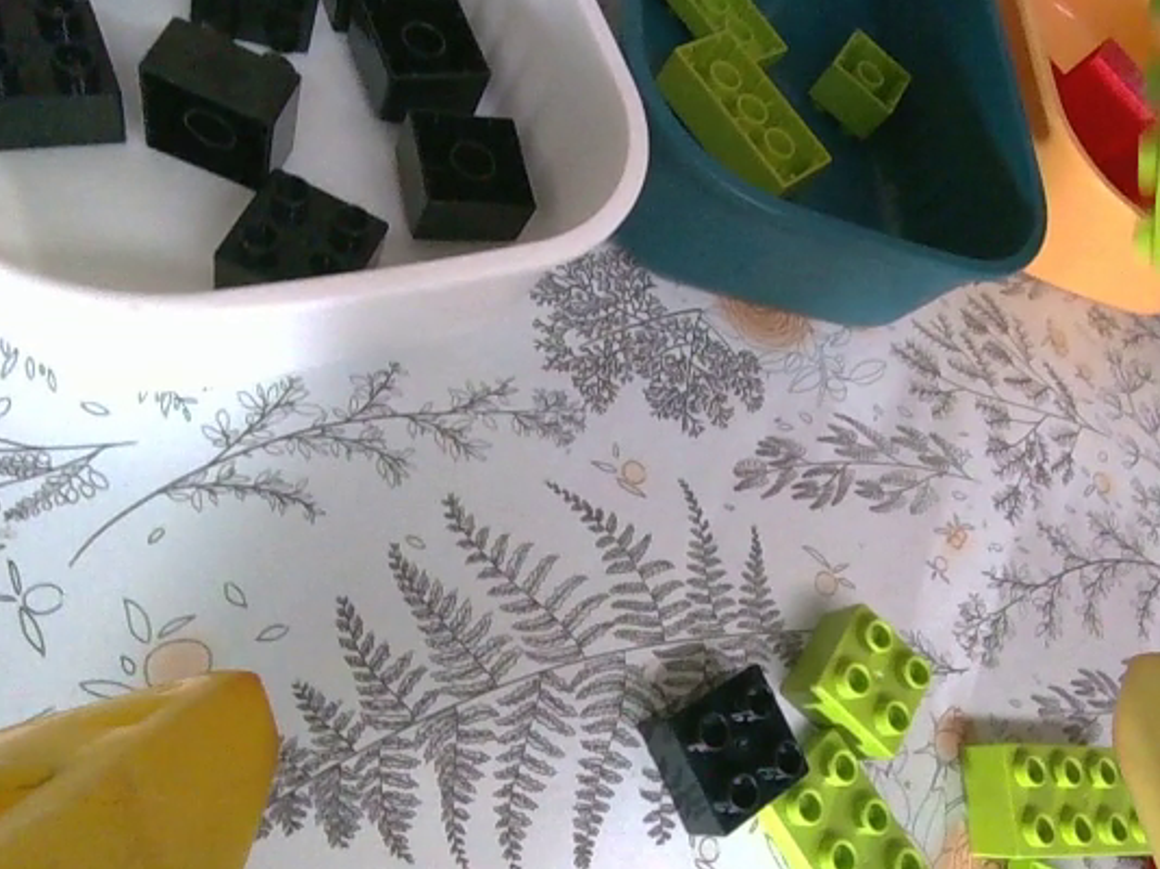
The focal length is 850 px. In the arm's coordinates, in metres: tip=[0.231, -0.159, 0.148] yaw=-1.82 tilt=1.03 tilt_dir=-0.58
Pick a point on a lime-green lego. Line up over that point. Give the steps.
Lime-green lego: at (854, 678)
Going straight down, the gripper lands at: (421, 781)
Offset right in the picture ≈ 0.113 m
Offset up in the picture ≈ 0.028 m
Picture right, in the arm's axes = (cos(yaw), sin(yaw)) = (cos(-1.82), sin(-1.82)) = (-0.247, -0.969)
Picture up, in the arm's axes = (-sin(yaw), cos(yaw)) = (0.969, -0.247)
Move = offset right · picture right + offset up · picture up = 0.113 · (-0.247, -0.969) + 0.028 · (0.969, -0.247) = (-0.001, -0.116) m
Target = tip + move = (0.231, -0.159) + (-0.001, -0.116) = (0.230, -0.275) m
Distance to move = √((-0.001)² + (-0.116)²) = 0.116 m
Already lined up (within 0.02 m)? 0.116 ≥ 0.02, so no
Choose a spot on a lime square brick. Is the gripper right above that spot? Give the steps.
Lime square brick: at (720, 92)
Going straight down, the gripper lands at: (421, 781)
Offset right in the picture ≈ 0.070 m
Offset up in the picture ≈ 0.228 m
Picture right, in the arm's axes = (cos(yaw), sin(yaw)) = (cos(-1.82), sin(-1.82)) = (-0.247, -0.969)
Picture up, in the arm's axes = (-sin(yaw), cos(yaw)) = (0.969, -0.247)
Move = offset right · picture right + offset up · picture up = 0.070 · (-0.247, -0.969) + 0.228 · (0.969, -0.247) = (0.204, -0.124) m
Target = tip + move = (0.231, -0.159) + (0.204, -0.124) = (0.435, -0.283) m
Distance to move = √(0.204² + (-0.124)²) = 0.239 m
Lined up (within 0.02 m)? 0.239 ≥ 0.02, so no
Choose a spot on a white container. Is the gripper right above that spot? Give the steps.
White container: at (96, 237)
Going straight down, the gripper lands at: (421, 781)
Offset right in the picture ≈ -0.099 m
Offset up in the picture ≈ 0.120 m
Picture right, in the arm's axes = (cos(yaw), sin(yaw)) = (cos(-1.82), sin(-1.82)) = (-0.247, -0.969)
Picture up, in the arm's axes = (-sin(yaw), cos(yaw)) = (0.969, -0.247)
Move = offset right · picture right + offset up · picture up = -0.099 · (-0.247, -0.969) + 0.120 · (0.969, -0.247) = (0.141, 0.066) m
Target = tip + move = (0.231, -0.159) + (0.141, 0.066) = (0.372, -0.093) m
Distance to move = √(0.141² + 0.066²) = 0.156 m
Lined up (within 0.02 m)? 0.156 ≥ 0.02, so no
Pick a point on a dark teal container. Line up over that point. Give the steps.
Dark teal container: at (922, 209)
Going straight down, the gripper lands at: (421, 781)
Offset right in the picture ≈ 0.166 m
Offset up in the picture ≈ 0.215 m
Picture right, in the arm's axes = (cos(yaw), sin(yaw)) = (cos(-1.82), sin(-1.82)) = (-0.247, -0.969)
Picture up, in the arm's axes = (-sin(yaw), cos(yaw)) = (0.969, -0.247)
Move = offset right · picture right + offset up · picture up = 0.166 · (-0.247, -0.969) + 0.215 · (0.969, -0.247) = (0.167, -0.214) m
Target = tip + move = (0.231, -0.159) + (0.167, -0.214) = (0.398, -0.373) m
Distance to move = √(0.167² + (-0.214)²) = 0.271 m
Already lined up (within 0.02 m)? 0.271 ≥ 0.02, so no
